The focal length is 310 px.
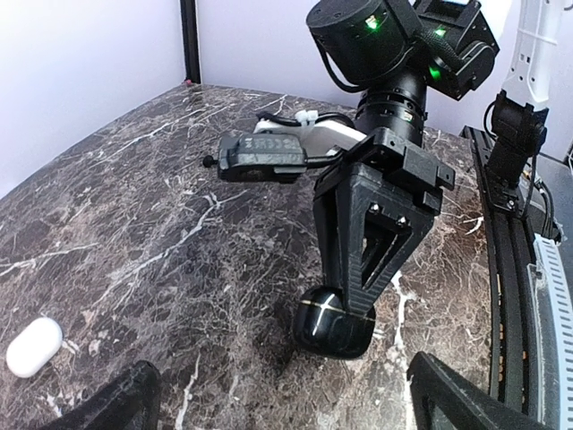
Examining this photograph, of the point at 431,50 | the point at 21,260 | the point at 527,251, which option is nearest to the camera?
the point at 431,50

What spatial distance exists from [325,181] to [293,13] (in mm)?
578

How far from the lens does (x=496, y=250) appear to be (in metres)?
0.313

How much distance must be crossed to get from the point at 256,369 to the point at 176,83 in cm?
78.4

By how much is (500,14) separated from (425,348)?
30.0 cm

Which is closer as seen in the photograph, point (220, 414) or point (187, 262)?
point (220, 414)

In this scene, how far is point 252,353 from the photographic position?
0.753 feet

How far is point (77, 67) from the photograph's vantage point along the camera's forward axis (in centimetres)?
47.4

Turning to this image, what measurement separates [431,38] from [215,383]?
0.306m

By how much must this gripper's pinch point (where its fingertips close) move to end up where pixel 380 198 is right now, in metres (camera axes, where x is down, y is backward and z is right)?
(-0.065, -0.082, 0.057)

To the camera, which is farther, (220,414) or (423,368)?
(220,414)

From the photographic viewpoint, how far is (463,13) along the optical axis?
0.591 feet

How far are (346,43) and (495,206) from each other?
338 mm

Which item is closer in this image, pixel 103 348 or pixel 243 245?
pixel 103 348

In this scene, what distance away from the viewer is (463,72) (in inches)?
7.35

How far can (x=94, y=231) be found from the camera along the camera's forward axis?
1.071 feet

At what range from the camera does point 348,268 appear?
175 mm

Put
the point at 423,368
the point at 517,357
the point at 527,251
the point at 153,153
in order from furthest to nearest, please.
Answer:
the point at 153,153 > the point at 527,251 > the point at 517,357 > the point at 423,368

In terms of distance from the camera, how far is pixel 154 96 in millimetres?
710

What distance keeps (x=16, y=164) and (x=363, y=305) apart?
23.84 inches

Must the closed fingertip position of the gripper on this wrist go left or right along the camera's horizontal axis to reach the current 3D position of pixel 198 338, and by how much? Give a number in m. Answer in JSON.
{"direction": "left", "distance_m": 0.070}

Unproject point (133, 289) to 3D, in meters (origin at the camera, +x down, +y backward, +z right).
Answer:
(0.071, -0.270, -0.141)

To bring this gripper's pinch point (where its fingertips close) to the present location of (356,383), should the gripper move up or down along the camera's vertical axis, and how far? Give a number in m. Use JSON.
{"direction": "down", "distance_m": 0.076}

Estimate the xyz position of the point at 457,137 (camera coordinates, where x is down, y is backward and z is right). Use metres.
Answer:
(-0.159, -0.535, 0.359)

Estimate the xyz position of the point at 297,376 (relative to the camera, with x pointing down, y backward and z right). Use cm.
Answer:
(12.3, -21.5, 1.4)

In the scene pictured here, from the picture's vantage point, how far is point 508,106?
335 millimetres

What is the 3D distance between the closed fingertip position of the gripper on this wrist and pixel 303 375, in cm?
14.3
